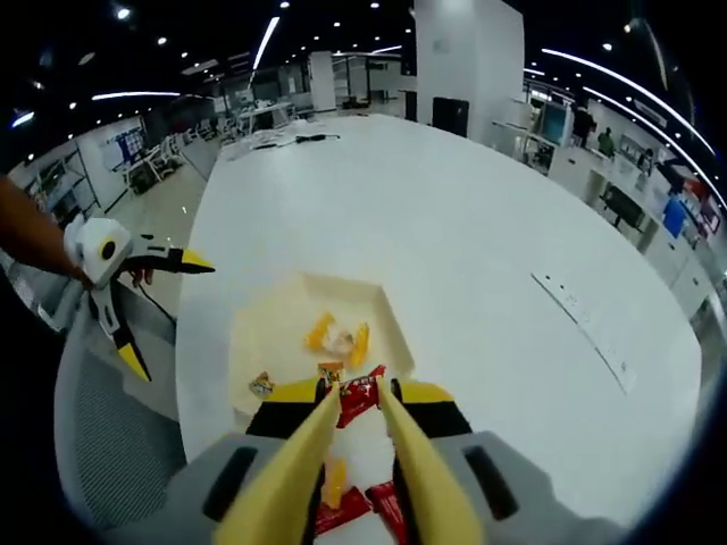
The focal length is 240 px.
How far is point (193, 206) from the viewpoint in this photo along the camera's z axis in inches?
98.62

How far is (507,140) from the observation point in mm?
2161

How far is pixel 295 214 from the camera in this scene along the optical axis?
49.6 centimetres

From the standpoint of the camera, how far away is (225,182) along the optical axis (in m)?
0.706

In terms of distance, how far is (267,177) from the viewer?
2.210 ft

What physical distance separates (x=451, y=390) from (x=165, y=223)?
3.455 meters

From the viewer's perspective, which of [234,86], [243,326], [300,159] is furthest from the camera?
[234,86]

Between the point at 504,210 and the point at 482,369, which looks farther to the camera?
the point at 504,210

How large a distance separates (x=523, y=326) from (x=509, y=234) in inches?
8.93

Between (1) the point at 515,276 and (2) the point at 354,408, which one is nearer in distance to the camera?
(2) the point at 354,408

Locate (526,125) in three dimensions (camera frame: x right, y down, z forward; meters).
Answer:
(1.693, -1.519, 1.633)

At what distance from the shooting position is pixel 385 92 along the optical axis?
4.536 metres

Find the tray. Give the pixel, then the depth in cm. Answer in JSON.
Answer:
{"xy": [273, 341], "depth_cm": 28.0}

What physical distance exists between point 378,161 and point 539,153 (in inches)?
133.07

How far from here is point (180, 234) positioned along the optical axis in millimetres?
2065

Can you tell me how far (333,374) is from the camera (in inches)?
9.30

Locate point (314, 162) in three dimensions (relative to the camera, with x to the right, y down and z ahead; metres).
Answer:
(-0.155, -0.375, 0.733)

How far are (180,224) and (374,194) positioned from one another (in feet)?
9.148
